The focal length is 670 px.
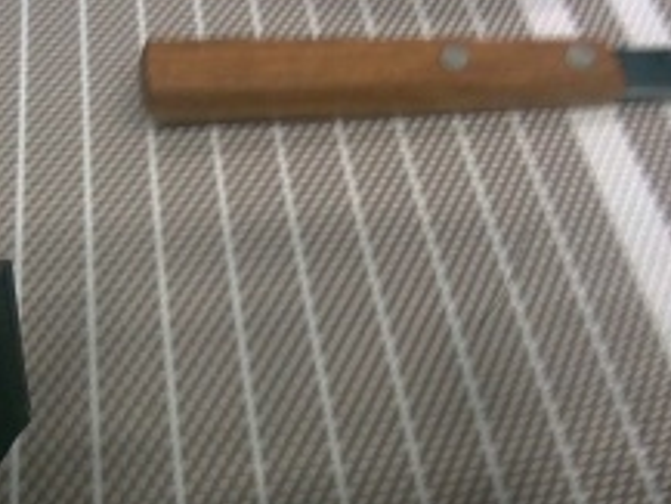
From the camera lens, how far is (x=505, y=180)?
140mm

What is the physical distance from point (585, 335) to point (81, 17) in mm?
125

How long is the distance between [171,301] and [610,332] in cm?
8.0

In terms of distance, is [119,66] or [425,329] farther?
[119,66]

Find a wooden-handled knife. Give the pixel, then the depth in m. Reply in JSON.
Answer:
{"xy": [499, 72], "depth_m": 0.142}

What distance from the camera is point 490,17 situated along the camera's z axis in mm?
161

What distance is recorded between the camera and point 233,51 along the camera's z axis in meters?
0.131

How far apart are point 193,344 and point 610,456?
7.4 cm

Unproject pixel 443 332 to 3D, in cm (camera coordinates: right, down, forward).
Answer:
(1.9, 1.5, 12.3)

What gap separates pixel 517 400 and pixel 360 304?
3.2 cm

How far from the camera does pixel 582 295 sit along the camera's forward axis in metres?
0.129

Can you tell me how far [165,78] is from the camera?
12.8cm

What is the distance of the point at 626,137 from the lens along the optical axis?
5.85 inches

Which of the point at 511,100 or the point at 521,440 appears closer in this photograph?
the point at 521,440

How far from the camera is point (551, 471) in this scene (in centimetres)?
11.3

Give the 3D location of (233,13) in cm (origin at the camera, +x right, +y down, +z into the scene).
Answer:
(-2.4, -5.4, 15.3)

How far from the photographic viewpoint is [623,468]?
115 millimetres

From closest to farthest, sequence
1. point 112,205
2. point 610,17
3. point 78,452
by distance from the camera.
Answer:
1. point 78,452
2. point 112,205
3. point 610,17
